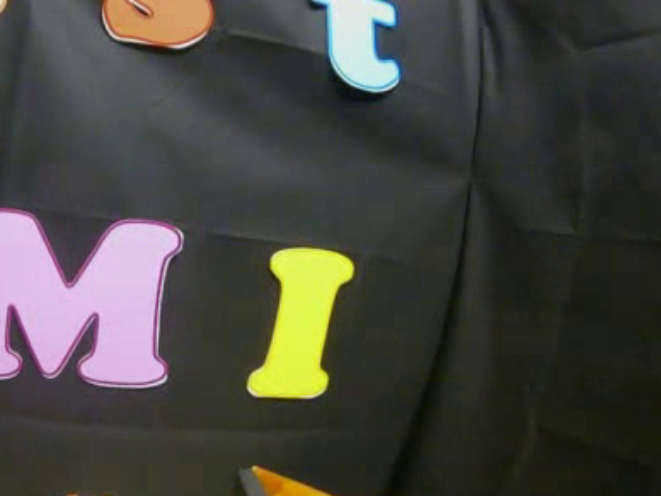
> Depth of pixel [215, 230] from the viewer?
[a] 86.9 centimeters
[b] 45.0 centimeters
[a]
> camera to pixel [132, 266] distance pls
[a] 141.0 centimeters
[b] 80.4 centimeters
[b]
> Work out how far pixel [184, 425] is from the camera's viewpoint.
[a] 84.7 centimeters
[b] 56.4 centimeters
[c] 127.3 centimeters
[a]
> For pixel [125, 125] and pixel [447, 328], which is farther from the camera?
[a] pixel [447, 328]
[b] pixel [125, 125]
[a]
